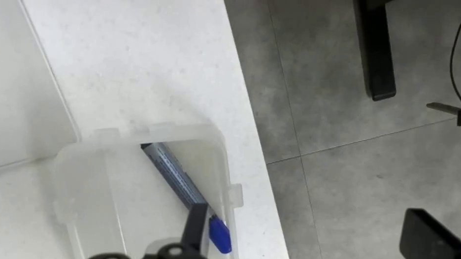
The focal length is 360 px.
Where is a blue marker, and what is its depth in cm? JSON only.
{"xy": [160, 155], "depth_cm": 30.7}
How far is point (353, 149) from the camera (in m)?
1.219
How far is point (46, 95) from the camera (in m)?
0.303
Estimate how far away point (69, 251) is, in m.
0.355
